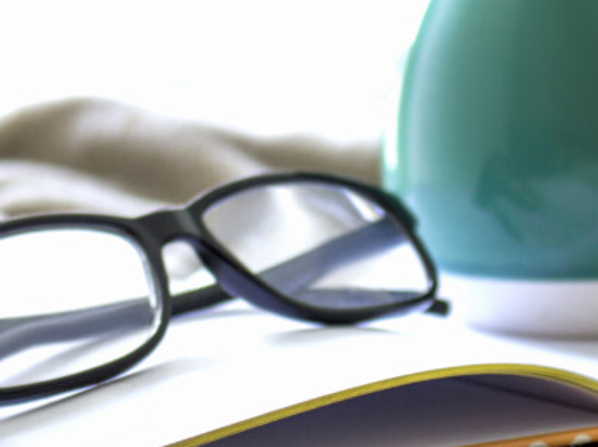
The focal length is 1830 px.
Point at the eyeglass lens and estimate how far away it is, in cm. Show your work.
Pixel: (320, 245)
Opposite edges: (208, 209), (429, 281)
Size in the image = √((429 - 208)² + (281 - 209)²) = 232 px
True size ≈ 5.6 cm
Depth = focal length × true size / size in the image = 1830 × 5.6 / 232 = 44.2 cm
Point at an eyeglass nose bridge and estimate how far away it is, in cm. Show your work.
Pixel: (171, 225)
Opposite edges: (140, 223), (199, 228)
Size in the image = √((199 - 140)² + (228 - 223)²) = 59 px
True size ≈ 1.3 cm
Depth = focal length × true size / size in the image = 1830 × 1.3 / 59 = 40.3 cm
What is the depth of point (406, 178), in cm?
42.8
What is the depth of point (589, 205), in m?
0.401
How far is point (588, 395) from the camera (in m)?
0.328
